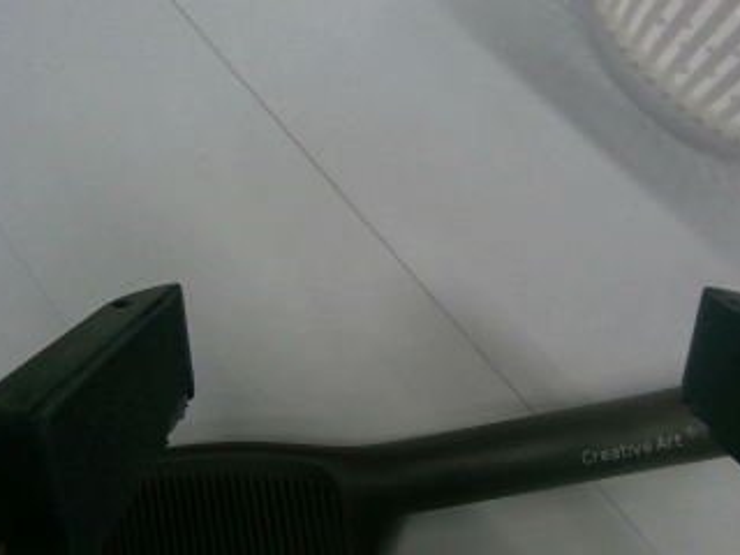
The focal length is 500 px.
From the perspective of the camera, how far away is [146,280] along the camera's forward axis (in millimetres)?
159

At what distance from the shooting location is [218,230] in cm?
16.1

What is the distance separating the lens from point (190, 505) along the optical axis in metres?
0.14

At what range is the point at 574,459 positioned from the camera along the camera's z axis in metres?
0.12

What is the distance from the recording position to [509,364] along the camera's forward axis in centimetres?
14.6

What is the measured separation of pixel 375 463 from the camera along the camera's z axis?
0.433ft

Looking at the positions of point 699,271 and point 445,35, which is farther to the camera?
point 445,35

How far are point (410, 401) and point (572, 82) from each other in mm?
115

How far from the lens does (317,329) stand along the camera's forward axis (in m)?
0.15

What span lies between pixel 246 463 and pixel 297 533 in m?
0.02

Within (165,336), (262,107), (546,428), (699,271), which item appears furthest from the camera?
(262,107)

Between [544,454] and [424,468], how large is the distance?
0.03 meters

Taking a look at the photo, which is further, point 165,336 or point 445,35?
point 445,35

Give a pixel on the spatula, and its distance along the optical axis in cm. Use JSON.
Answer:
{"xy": [454, 461], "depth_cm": 12.8}

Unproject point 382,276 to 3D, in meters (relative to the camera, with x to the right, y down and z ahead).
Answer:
(0.004, 0.000, 0.154)

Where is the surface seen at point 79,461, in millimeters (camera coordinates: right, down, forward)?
(-35, 23, 62)

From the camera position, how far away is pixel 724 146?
0.15m
